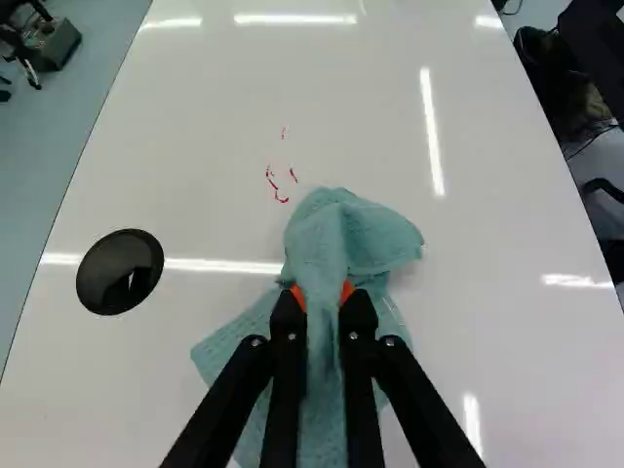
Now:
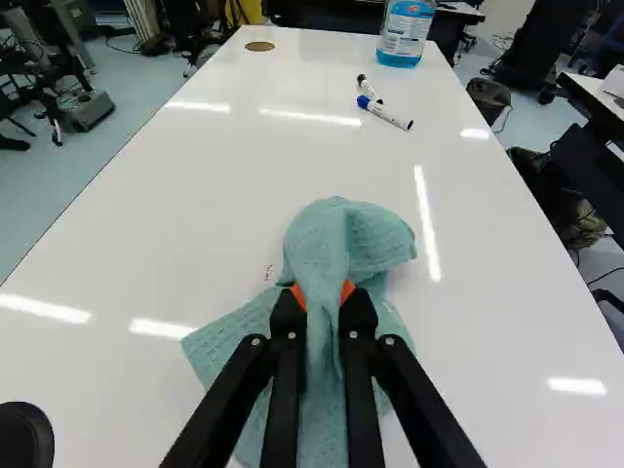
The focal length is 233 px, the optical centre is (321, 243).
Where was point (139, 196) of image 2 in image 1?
[161, 86]
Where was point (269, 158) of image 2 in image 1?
[266, 38]
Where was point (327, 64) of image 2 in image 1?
out of view
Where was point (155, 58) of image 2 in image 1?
out of view
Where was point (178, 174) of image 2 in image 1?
[188, 63]
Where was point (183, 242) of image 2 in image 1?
[210, 117]
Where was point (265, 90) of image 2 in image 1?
out of view
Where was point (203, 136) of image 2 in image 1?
[199, 26]
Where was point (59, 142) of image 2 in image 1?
[38, 86]
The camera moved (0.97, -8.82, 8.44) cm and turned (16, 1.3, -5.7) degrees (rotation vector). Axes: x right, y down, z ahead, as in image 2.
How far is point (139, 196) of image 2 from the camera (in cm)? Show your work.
Match in image 1: (161, 86)
Lens distortion: small
Corrected for the turn = (161, 86) rotated by (-16, -1.3, 5.7) degrees = (187, 153)
Shift in x = 187 - 139 = 48 px
Pixels from centre = 187 - 321 = -134 px
Depth = (focal length × move right - pixels from centre × move ahead) / shift = (233 × 0.97 - (-134) × 8.44) / 48 = (226.01 - (-1130.96)) / 48 = 1356.97 / 48 = 28.3 cm
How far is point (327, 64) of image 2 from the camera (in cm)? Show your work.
Match in image 1: out of view, so can't triangulate
Depth by eye ≈ 56.0 cm
